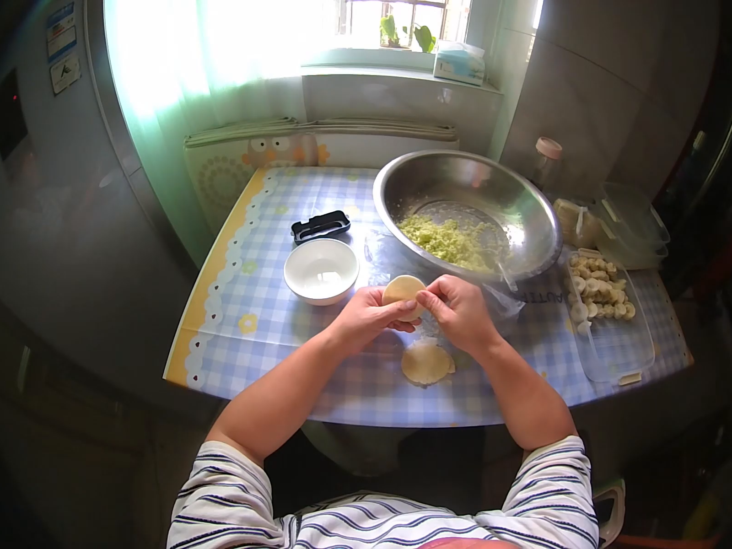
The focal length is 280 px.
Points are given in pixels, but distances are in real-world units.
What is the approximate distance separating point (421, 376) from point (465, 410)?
8.3cm

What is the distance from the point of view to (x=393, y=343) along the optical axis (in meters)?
0.407

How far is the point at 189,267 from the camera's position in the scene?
2.260ft

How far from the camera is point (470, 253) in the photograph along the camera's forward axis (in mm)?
467

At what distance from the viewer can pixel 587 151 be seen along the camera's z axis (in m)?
0.516

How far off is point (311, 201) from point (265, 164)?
204 mm

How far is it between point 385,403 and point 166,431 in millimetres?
947

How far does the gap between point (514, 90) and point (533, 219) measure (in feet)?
1.047

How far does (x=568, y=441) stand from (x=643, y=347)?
35.6cm

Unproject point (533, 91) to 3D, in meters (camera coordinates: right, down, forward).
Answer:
(0.372, -0.416, 0.452)

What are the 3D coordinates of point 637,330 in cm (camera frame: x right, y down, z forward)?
(59.5, 13.3, 39.1)

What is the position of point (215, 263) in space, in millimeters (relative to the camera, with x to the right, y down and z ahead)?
(-291, -18, 486)

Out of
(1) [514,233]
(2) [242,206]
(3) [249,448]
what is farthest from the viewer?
(2) [242,206]

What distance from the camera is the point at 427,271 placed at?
1.533ft

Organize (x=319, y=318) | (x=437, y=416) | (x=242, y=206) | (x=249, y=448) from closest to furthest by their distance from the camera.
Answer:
(x=249, y=448)
(x=437, y=416)
(x=319, y=318)
(x=242, y=206)

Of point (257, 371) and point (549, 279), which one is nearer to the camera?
point (257, 371)

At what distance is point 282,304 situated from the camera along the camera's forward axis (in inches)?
17.39

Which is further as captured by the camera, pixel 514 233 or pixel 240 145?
pixel 240 145

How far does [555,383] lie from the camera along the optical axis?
0.356 meters

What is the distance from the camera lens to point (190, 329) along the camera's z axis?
0.401 meters

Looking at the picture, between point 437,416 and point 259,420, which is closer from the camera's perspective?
point 259,420

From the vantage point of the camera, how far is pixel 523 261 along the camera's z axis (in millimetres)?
471

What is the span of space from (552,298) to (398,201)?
36.7cm
